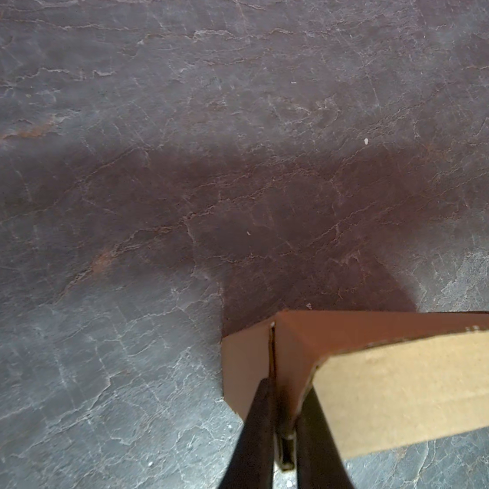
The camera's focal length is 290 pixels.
the cardboard at 414,377 offset from gripper (L/R) (inches): 1.9 right
the cardboard at 414,377 depth (from camera) (inches): 4.3
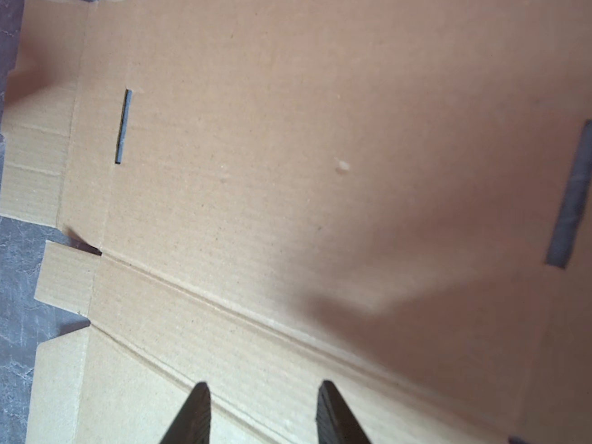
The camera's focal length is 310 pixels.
the cardboard at 317,222 offset from gripper (L/R) (inches): 1.0 right
the cardboard at 317,222 depth (from camera) (inches): 4.8
